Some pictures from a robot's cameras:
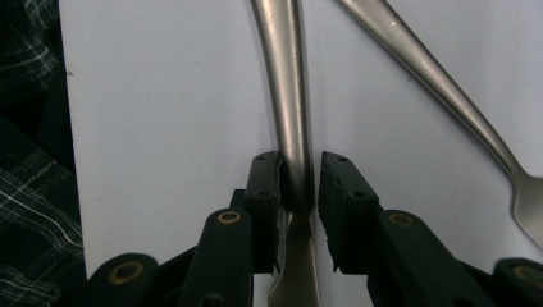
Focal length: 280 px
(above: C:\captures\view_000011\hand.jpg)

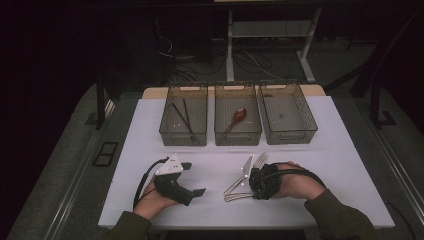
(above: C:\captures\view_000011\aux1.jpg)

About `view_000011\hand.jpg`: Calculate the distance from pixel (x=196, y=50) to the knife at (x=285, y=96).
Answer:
4.2 centimeters
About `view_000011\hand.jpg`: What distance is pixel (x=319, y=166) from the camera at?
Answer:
9.2 centimeters
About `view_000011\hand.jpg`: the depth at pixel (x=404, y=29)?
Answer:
10.1 centimeters
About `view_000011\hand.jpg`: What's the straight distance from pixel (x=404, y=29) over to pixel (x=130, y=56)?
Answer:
10.3 centimeters
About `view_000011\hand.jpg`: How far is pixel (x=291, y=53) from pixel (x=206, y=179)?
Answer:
5.7 centimeters
